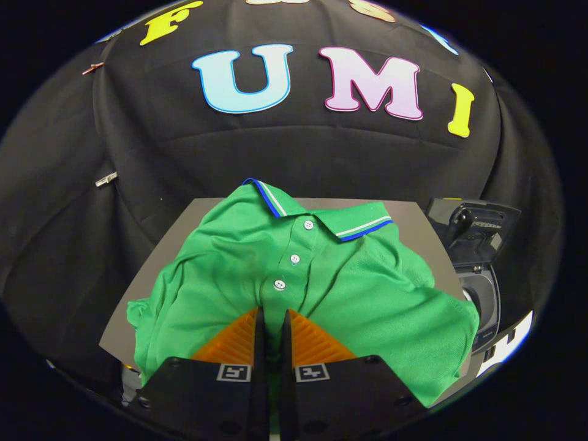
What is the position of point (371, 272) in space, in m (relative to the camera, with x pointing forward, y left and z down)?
(0.152, -0.064, 0.048)

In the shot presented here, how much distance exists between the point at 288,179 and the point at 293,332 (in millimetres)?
683

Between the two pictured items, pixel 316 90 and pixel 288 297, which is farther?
pixel 316 90

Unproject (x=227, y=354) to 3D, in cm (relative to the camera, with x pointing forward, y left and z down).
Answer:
(7.3, 3.1, 7.6)

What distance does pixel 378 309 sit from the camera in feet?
0.405

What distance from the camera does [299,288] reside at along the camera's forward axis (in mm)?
145

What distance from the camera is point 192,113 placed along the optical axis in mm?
518

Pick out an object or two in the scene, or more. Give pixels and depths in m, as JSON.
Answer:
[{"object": "green knit polo shirt", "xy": [358, 288], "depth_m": 0.141}, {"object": "table", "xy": [149, 269], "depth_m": 0.177}]

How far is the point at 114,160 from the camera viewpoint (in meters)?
0.526

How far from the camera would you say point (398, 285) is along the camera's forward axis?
142mm

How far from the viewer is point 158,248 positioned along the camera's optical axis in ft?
0.682

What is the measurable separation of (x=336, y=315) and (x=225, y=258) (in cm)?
10.5

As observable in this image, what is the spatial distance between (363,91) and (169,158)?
0.750 m

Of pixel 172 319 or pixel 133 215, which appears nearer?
pixel 172 319

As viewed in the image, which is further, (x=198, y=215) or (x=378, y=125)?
(x=378, y=125)

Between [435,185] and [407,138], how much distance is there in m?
0.305

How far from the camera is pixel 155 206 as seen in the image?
2.426ft

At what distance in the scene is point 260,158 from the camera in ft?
2.204
